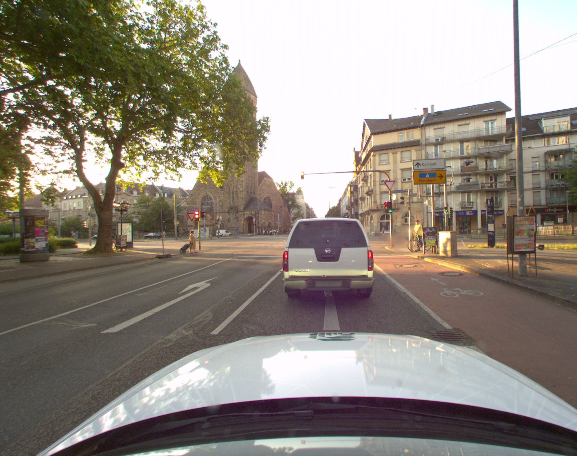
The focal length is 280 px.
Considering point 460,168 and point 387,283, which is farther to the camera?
point 460,168

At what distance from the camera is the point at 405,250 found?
52.4ft

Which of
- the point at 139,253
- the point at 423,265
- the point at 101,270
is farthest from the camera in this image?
the point at 139,253

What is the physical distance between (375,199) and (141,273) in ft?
144

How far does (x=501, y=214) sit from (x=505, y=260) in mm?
43600

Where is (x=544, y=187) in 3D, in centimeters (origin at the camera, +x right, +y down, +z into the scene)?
(4048, -628, 3891)

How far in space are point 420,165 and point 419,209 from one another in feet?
120

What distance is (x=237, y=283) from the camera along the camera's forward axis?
8.12m

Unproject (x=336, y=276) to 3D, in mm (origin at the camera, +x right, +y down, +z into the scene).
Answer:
(950, 923, 5335)

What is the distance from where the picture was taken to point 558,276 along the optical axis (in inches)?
239

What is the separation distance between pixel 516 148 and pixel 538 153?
1909 inches

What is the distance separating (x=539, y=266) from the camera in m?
7.41

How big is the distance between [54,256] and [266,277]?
18.6 m

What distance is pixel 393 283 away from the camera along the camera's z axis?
7.32 metres

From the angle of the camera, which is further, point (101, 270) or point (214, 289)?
point (101, 270)

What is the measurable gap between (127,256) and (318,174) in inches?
554

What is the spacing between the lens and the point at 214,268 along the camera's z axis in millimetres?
11706

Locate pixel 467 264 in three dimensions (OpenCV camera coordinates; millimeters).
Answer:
(5715, 1164, 8217)

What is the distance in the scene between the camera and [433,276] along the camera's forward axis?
761 centimetres

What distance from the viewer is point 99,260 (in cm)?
1715

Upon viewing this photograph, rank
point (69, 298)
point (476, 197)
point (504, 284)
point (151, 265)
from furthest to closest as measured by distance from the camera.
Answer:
point (476, 197) > point (151, 265) > point (69, 298) > point (504, 284)

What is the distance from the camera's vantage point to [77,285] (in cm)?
1015

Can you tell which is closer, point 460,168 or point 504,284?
point 504,284
